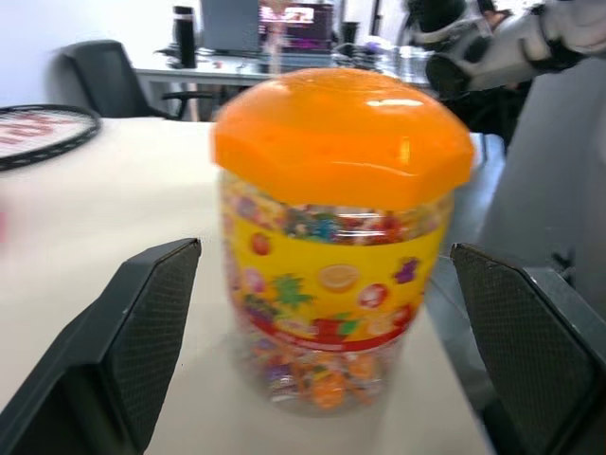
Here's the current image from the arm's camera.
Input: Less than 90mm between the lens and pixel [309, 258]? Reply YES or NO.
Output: NO
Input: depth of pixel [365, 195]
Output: About 120mm from the camera.
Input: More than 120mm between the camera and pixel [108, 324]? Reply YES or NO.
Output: NO
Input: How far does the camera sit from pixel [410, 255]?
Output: 144mm, roughly.
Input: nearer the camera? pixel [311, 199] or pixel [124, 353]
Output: pixel [124, 353]
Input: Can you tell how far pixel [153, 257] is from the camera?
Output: Roughly 80mm.
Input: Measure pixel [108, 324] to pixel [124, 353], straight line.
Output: 5mm or so.
